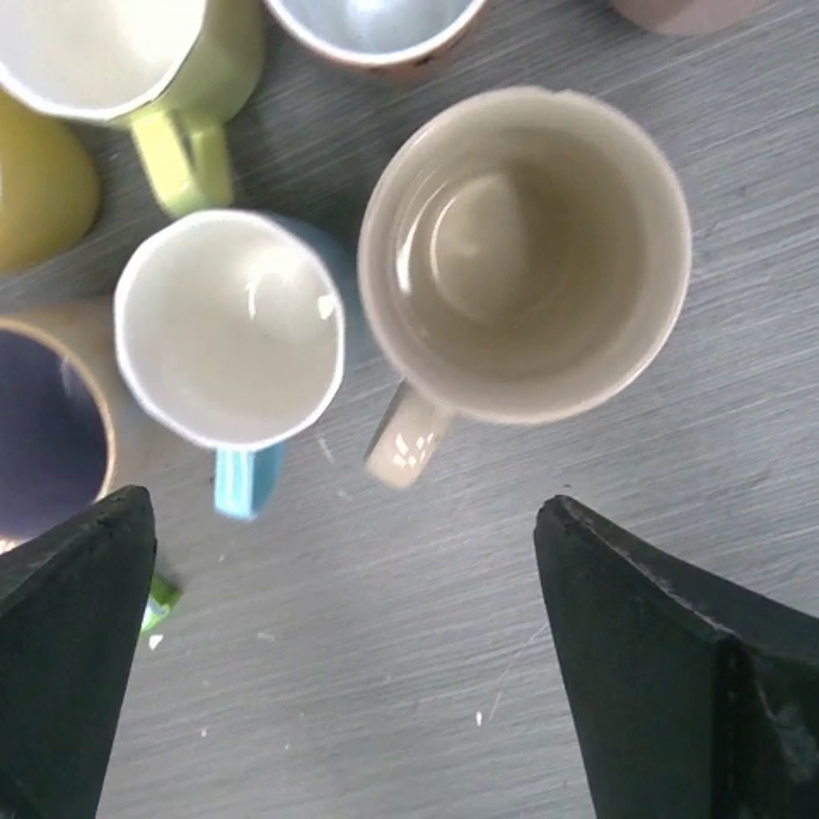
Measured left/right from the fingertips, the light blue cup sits 4.2 centimeters to the left.
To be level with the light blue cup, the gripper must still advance 13.0 centimeters.
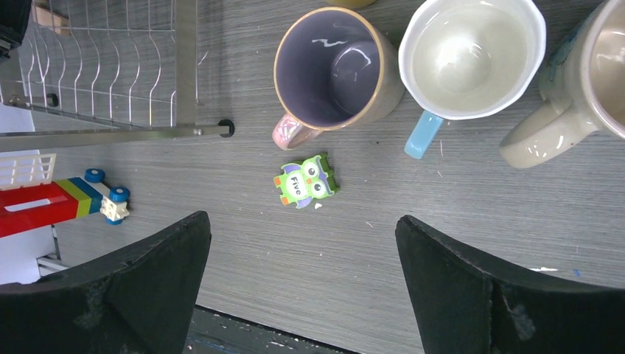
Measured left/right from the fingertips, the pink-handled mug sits 3.4 centimeters to the right.
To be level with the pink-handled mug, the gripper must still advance 21.7 centimeters.
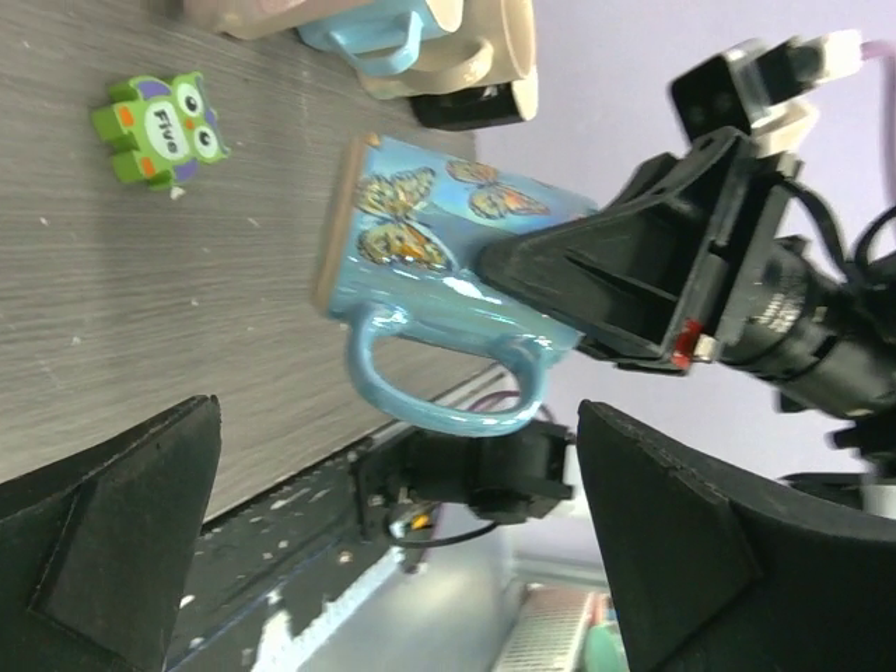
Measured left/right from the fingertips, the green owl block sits 12.5 centimeters to the left.
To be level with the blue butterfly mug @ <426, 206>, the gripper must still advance 10.6 centimeters.
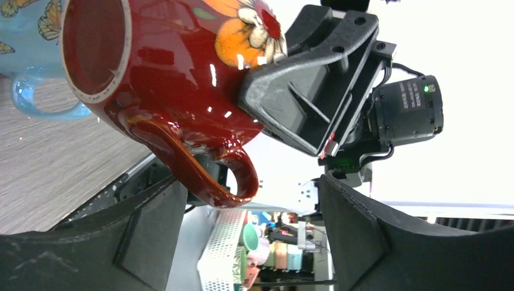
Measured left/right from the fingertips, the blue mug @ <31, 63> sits 19.3 centimeters to the left.
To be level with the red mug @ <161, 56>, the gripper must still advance 0.9 centimeters.
